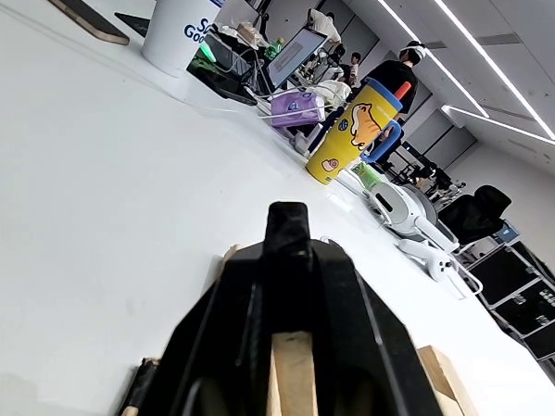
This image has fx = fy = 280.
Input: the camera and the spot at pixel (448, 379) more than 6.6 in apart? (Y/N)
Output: Y
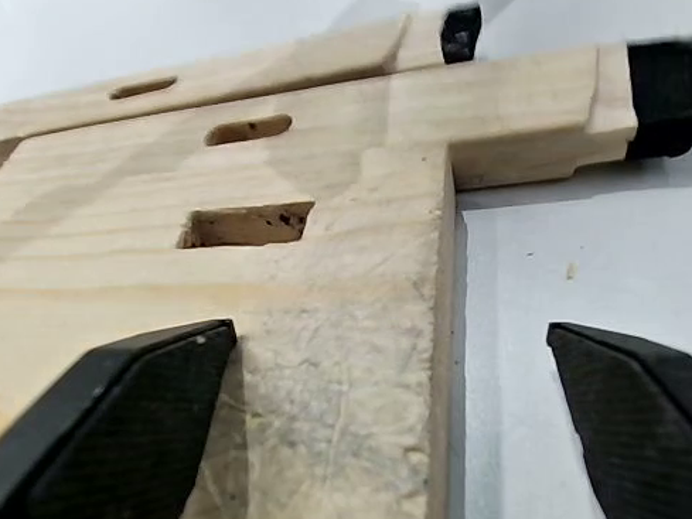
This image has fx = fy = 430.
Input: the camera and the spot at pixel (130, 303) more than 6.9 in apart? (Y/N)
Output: N
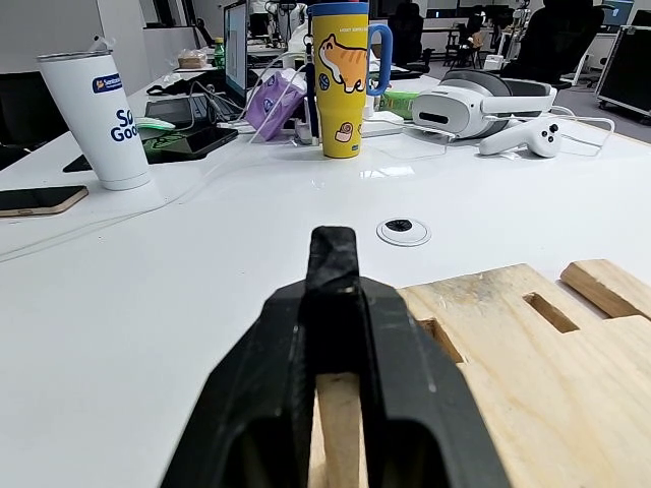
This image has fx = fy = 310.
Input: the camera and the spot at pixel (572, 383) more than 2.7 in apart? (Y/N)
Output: Y
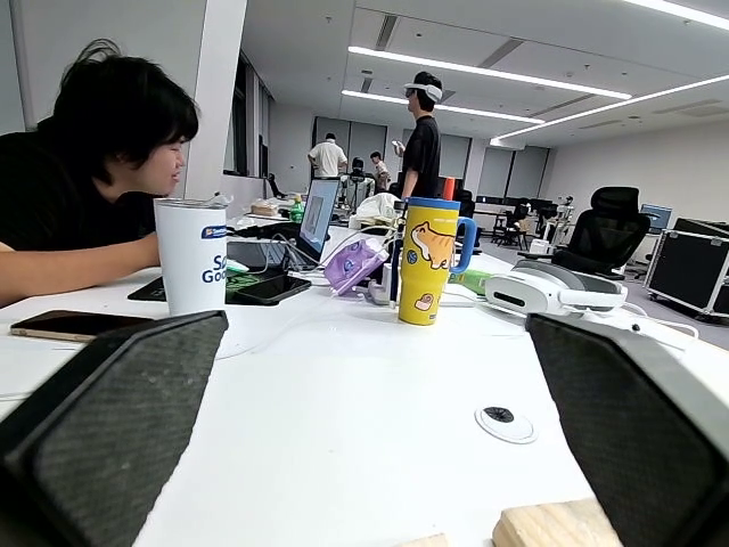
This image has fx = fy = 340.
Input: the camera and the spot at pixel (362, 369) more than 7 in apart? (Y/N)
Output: Y
